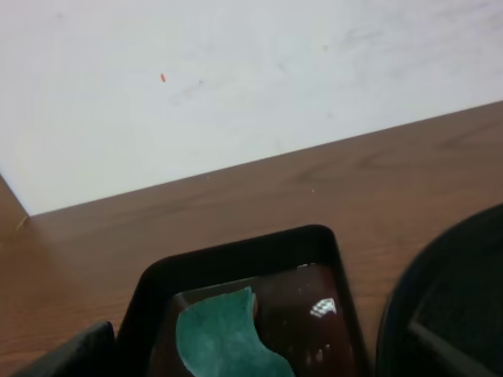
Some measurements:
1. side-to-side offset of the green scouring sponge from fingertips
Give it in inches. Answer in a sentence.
My estimate is 0.3 in left.
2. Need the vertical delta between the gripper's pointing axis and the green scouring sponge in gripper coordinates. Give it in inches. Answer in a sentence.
The green scouring sponge is 5.3 in down.
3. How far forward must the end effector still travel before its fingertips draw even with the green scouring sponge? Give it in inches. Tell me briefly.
About 4.2 in.
